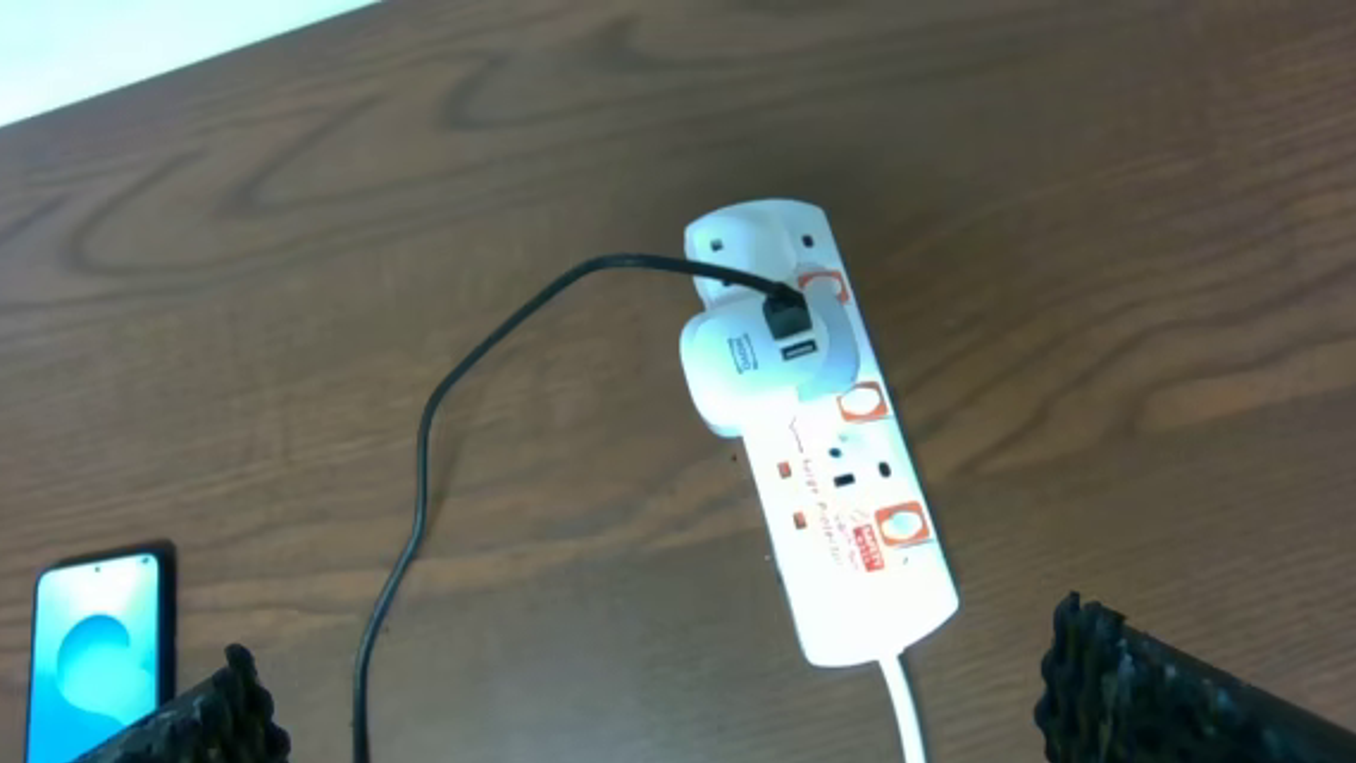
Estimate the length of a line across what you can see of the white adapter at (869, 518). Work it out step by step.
Physical size ~ 6.5 cm
Endpoints: (775, 552), (923, 499)
Size in the image = sqrt((923 - 775)**2 + (552 - 499)**2) = 157 px
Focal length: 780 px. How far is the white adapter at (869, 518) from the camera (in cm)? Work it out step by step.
Depth = focal length * physical size / size in the image = 780 * 6.5 / 157 = 32.3 cm
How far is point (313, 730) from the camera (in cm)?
36.0
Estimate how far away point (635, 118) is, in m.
0.41
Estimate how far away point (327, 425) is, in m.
0.40
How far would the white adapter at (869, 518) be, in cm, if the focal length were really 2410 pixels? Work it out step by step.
Depth = focal length * physical size / size in the image = 2410 * 6.5 / 157 = 99.8 cm
